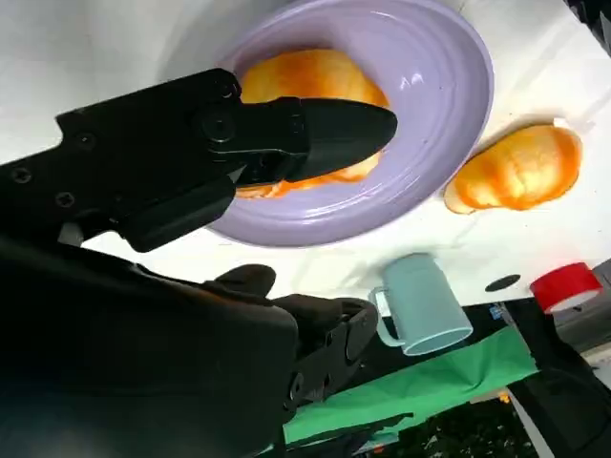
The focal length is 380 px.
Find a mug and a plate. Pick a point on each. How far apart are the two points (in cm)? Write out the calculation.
Mug: at (431, 322), depth ~ 39.4 cm
Plate: at (414, 47), depth ~ 20.3 cm
Difference in the image plane ~ 21.0 cm
Depth difference = 39.4 - 20.3 = 19.1 cm
Distance = sqrt(difference in the image plane**2 + depth difference**2) = sqrt(21.0**2 + 19.1**2) = 28.4 cm
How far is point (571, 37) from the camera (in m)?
0.230
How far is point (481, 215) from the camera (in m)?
0.393
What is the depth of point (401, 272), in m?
0.427
